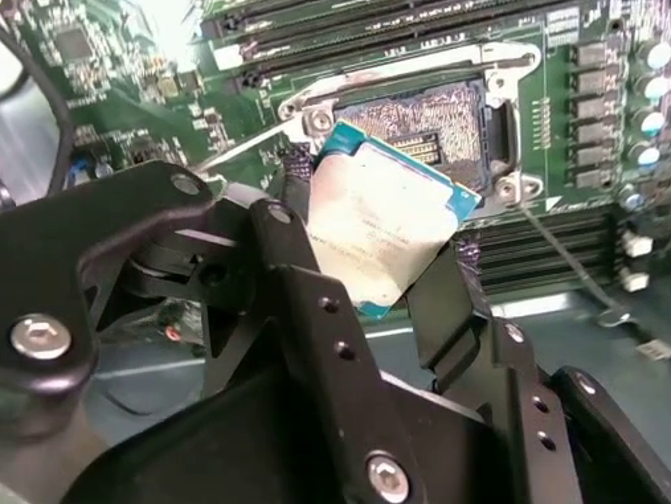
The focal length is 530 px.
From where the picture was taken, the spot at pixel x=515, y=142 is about 21 cm away.
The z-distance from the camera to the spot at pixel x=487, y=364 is 11 cm.
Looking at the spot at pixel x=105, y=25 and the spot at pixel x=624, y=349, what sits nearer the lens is the spot at pixel x=105, y=25.
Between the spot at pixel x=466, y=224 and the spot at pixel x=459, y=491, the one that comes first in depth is the spot at pixel x=459, y=491.
